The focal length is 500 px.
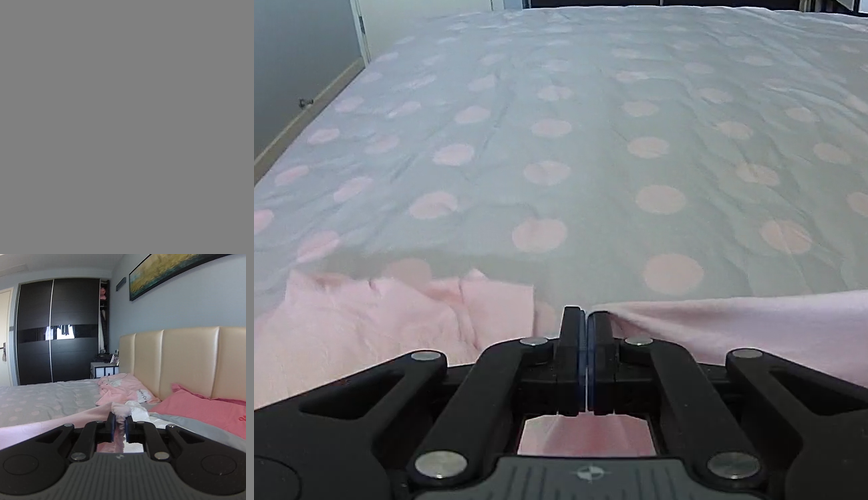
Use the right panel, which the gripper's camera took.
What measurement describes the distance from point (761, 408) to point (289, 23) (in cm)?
239.6

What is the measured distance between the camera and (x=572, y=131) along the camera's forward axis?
2.886ft

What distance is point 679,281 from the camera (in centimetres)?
58.8

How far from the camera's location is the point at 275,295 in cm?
60.7

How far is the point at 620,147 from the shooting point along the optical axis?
32.50 inches

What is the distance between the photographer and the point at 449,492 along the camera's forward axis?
0.193 feet

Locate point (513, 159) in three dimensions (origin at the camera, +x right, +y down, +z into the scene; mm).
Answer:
(-79, -148, 817)

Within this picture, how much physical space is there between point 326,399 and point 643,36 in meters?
1.346

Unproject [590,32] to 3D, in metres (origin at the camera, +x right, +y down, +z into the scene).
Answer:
(0.080, -0.602, 1.299)

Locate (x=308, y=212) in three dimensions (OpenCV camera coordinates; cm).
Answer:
(-41.6, -5.2, 74.8)

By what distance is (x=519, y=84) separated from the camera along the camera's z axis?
1.055 meters

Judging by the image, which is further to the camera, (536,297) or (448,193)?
(448,193)

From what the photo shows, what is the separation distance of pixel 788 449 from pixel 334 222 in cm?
76.4

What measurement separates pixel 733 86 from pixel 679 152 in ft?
1.052

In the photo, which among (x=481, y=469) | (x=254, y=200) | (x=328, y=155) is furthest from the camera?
(x=328, y=155)

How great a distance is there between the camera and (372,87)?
113.2 centimetres

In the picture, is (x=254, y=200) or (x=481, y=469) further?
(x=254, y=200)

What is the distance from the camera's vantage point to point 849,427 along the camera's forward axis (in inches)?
2.52

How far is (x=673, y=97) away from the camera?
966 mm

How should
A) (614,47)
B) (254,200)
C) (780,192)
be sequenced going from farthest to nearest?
(614,47)
(254,200)
(780,192)

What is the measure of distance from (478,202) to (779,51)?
92.7 centimetres

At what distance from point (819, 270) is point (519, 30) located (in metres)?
1.125

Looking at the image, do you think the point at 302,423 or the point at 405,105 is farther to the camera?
the point at 405,105
